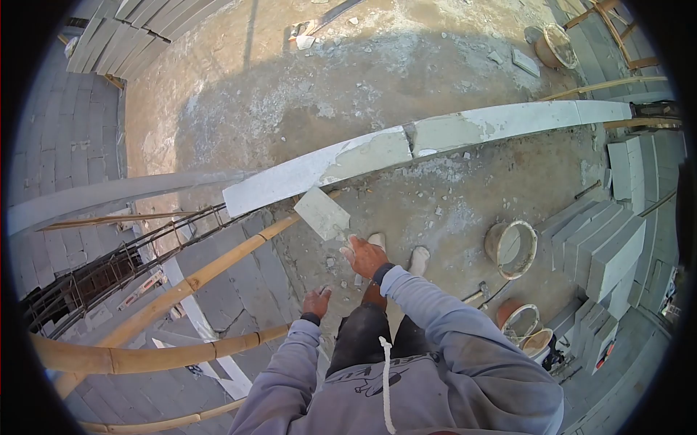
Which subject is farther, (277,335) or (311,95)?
(311,95)

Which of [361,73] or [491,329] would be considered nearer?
[491,329]

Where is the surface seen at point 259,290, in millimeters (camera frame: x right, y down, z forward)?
(-380, 308, 843)

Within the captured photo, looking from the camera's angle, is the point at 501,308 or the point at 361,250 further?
the point at 501,308

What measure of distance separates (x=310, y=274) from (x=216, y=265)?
2.149ft

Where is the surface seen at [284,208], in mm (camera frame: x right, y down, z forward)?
(-313, -38, 1025)

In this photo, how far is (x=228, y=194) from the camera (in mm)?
640

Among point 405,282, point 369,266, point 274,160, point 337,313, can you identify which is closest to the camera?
point 405,282

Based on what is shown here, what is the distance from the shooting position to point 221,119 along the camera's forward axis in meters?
0.937

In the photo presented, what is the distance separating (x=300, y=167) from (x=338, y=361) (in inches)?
21.98

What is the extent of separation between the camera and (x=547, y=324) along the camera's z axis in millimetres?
932

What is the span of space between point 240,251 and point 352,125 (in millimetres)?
691

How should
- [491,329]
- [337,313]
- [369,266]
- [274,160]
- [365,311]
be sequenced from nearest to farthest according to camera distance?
[491,329] → [369,266] → [365,311] → [274,160] → [337,313]

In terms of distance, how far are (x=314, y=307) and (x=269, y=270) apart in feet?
1.743

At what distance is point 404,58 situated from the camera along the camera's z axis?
0.808 m

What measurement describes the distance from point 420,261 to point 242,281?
0.787m

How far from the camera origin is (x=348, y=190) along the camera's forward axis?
3.269ft

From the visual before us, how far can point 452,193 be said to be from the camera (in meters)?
0.962

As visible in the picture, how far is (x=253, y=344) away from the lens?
0.498 meters

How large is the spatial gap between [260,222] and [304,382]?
0.800m

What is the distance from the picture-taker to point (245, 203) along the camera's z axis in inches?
25.02

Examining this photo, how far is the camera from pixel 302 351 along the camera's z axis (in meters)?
0.392

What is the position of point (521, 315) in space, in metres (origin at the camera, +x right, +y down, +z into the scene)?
(1.027, 0.595, 0.958)
